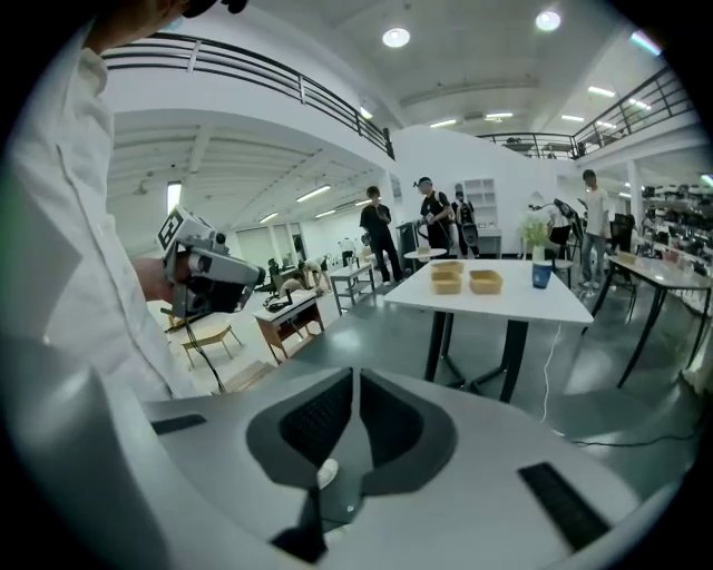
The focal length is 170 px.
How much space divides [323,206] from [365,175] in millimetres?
1915

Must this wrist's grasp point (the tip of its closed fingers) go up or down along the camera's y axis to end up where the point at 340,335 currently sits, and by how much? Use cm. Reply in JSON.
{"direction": "down", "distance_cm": 51.2}

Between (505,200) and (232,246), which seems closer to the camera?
(505,200)

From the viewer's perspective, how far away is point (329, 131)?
1874 millimetres

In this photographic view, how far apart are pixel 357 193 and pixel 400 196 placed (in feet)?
5.224

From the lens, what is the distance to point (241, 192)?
9.817 ft

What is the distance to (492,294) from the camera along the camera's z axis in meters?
0.478

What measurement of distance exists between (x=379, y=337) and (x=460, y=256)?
2.966m

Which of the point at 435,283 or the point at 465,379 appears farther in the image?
the point at 465,379

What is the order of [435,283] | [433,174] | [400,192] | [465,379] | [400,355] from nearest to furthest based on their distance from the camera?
[435,283], [465,379], [400,355], [433,174], [400,192]

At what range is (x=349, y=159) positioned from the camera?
8.441 ft

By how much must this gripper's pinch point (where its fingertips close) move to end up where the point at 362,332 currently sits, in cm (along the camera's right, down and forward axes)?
(4.4, 46.7, 170.1)

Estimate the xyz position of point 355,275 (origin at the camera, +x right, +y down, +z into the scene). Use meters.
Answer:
(-0.048, -0.143, 2.422)

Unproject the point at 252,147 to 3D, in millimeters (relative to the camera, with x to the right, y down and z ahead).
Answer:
(-1528, -1975, 1738)

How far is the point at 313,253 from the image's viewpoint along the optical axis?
18.675 feet

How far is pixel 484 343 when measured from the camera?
119.5cm

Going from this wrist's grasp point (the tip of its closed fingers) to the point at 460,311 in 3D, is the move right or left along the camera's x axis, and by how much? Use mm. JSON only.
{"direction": "right", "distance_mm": 302}

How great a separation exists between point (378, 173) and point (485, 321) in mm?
3672

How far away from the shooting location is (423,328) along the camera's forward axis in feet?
5.385

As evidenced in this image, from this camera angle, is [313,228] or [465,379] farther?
[313,228]

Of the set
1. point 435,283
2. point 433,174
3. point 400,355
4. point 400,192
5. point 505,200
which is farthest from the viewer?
point 400,192

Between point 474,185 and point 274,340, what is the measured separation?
15.192ft

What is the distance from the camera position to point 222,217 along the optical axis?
402.2 cm

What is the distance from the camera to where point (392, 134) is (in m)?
3.559

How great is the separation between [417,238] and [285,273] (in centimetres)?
305.0

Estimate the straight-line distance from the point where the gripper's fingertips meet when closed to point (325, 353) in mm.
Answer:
1599

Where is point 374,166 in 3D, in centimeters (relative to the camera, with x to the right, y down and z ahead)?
(32.8, -250.3, 307.1)
